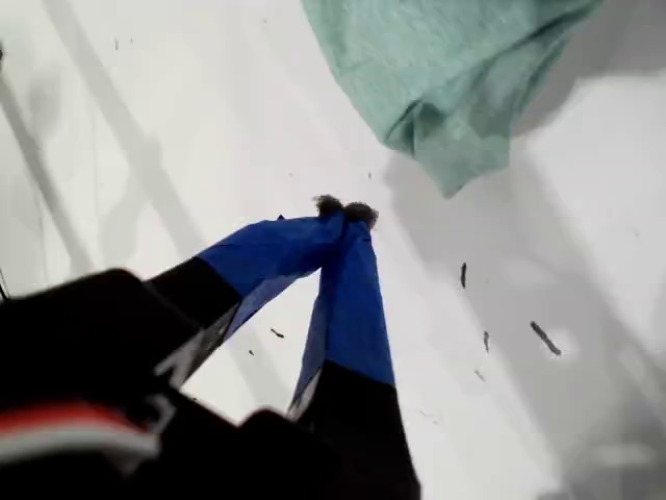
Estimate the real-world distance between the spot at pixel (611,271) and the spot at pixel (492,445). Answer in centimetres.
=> 9.6 centimeters
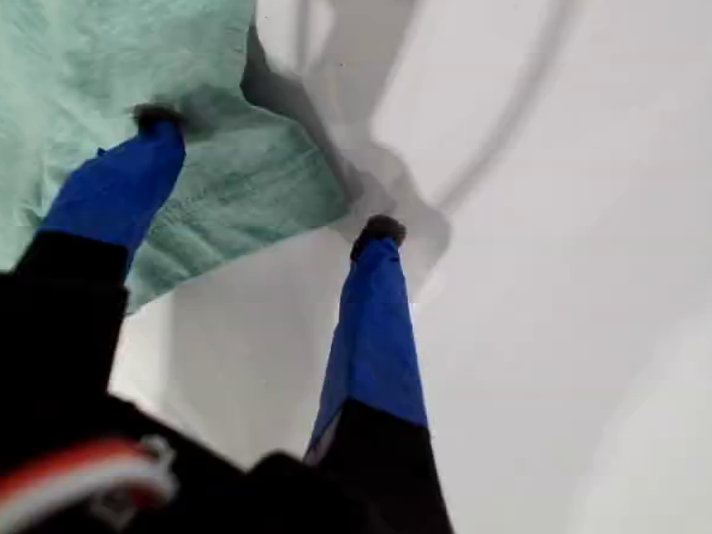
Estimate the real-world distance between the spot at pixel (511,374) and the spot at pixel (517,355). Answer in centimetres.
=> 0.8 centimeters
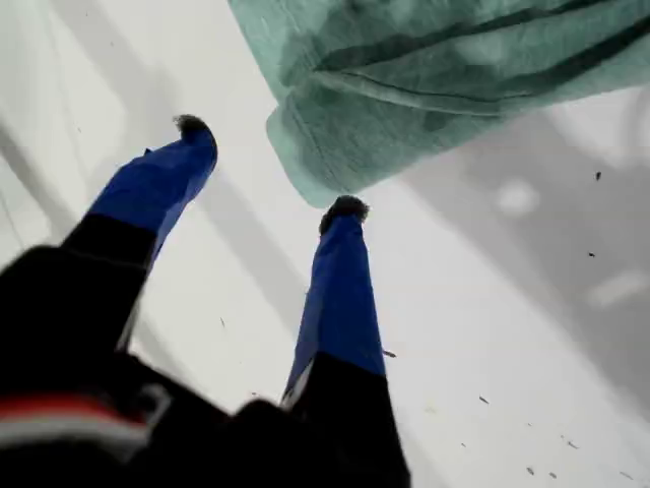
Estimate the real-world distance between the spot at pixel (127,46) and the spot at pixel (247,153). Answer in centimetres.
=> 6.7 centimeters
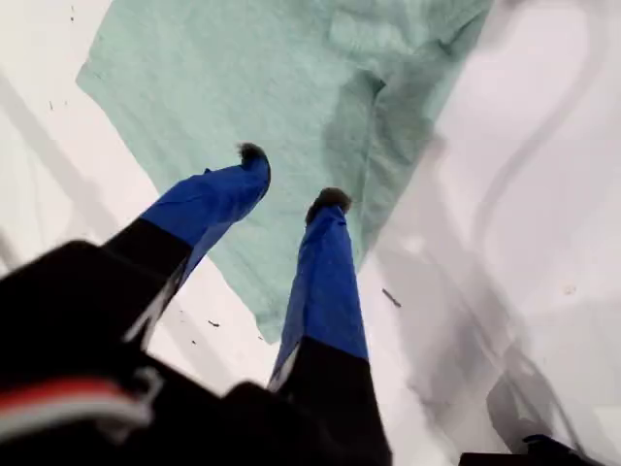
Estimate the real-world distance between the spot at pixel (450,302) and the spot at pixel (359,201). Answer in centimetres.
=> 8.0 centimeters
